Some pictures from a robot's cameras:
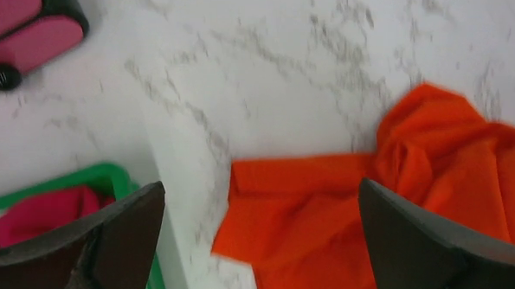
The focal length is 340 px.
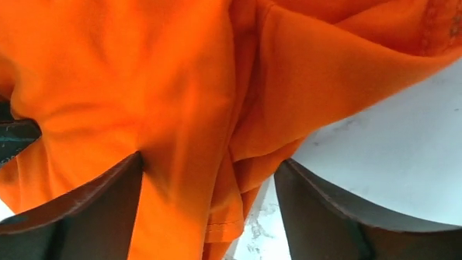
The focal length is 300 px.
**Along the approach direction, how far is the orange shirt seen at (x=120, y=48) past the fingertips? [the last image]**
2.7 centimeters

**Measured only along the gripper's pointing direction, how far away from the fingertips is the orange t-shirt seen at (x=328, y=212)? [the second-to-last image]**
5.8 centimeters

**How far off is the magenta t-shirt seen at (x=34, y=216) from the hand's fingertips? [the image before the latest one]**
22.0 centimeters

